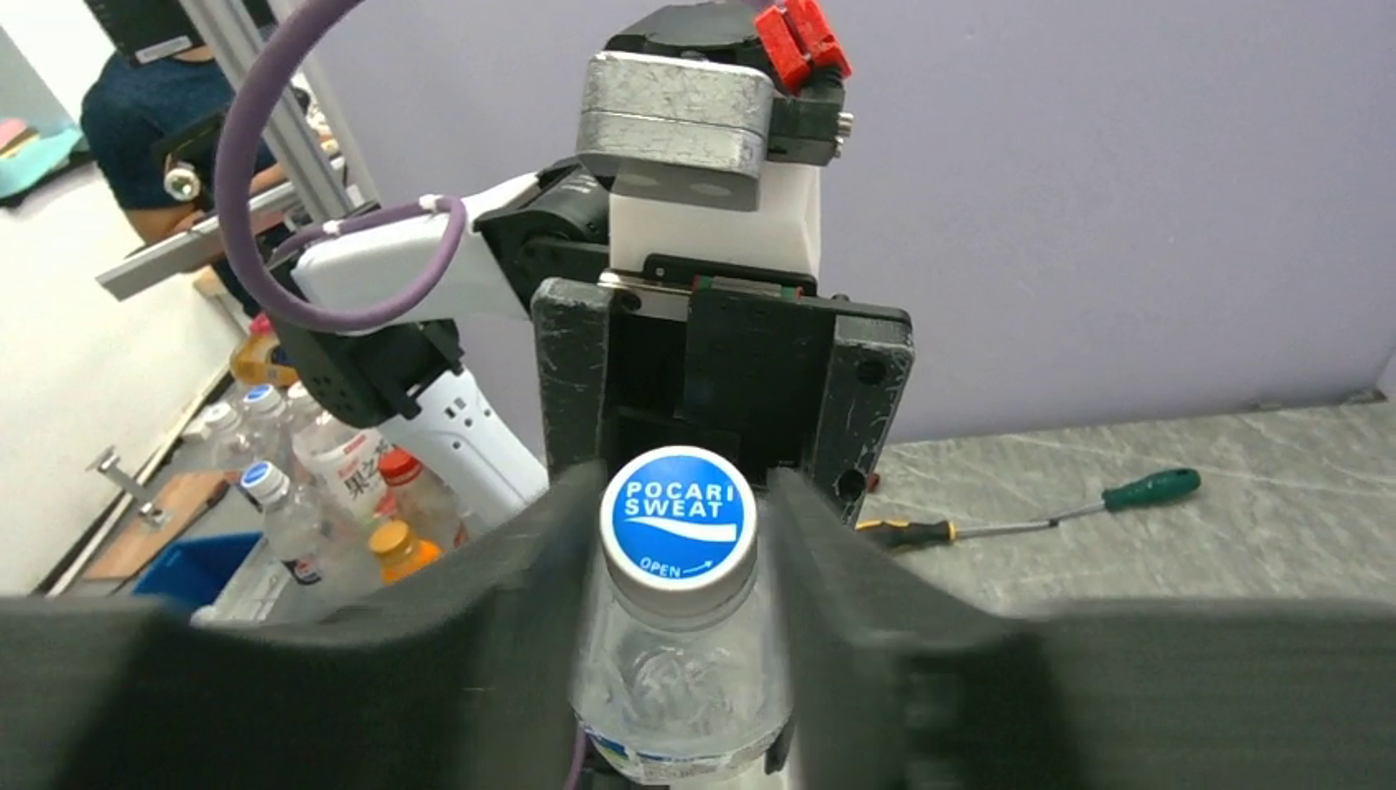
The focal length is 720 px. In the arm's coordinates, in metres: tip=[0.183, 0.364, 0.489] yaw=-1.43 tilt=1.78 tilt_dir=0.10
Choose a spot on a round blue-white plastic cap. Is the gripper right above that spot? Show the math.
Round blue-white plastic cap: pixel (680, 501)
Spot straight below the gripper: (683, 481)
Offset right in the image ~ 0.002 m
Offset up in the image ~ -0.015 m
Image right, in the arm's axes = (cos(yaw), sin(yaw)) = (cos(-1.43), sin(-1.43)) = (0.140, -0.990)
Image up, in the arm's axes = (-sin(yaw), cos(yaw)) = (0.990, 0.140)
Move = offset right * image right + offset up * image up = 0.002 * (0.140, -0.990) + (-0.015) * (0.990, 0.140) = (-0.015, -0.004) m
Goal = tip + move = (0.183, 0.364) + (-0.015, -0.004) = (0.168, 0.360) m
Length of the move = sqrt((-0.015)**2 + (-0.004)**2) = 0.016 m
Lined up (within 0.02 m)? 0.016 < 0.02, so yes
